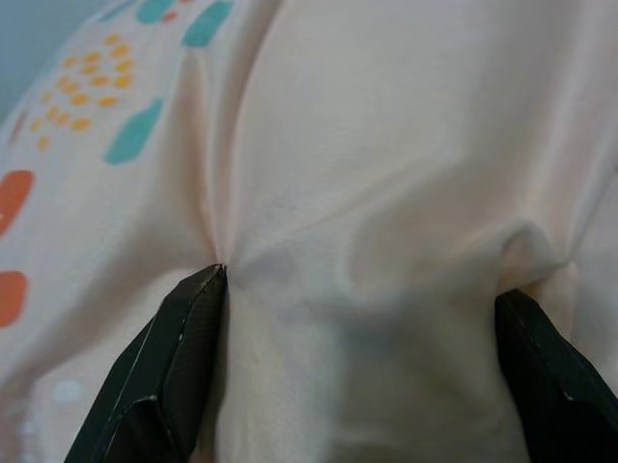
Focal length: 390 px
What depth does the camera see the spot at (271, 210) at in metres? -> 0.088
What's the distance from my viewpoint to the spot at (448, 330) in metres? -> 0.074
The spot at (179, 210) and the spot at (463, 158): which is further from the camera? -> spot at (179, 210)
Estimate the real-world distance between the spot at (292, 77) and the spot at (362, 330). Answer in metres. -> 0.065
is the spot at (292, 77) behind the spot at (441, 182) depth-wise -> yes
